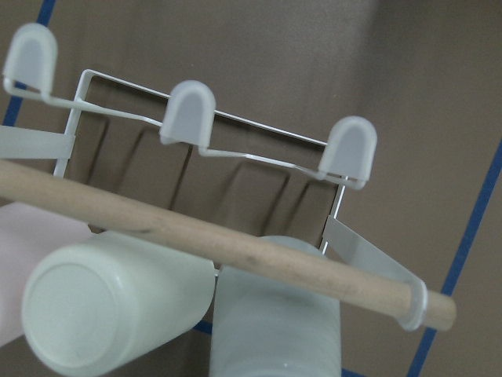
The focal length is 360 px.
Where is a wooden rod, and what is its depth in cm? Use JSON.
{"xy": [102, 208], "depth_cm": 13.4}
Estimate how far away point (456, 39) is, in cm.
30.1
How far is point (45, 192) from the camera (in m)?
0.13
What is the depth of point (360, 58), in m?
0.30
